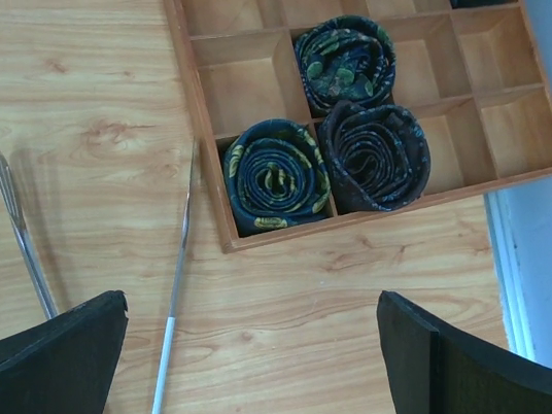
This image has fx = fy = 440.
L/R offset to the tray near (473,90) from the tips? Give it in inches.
7.7 in to the right
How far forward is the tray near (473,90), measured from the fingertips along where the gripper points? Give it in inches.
11.6 in
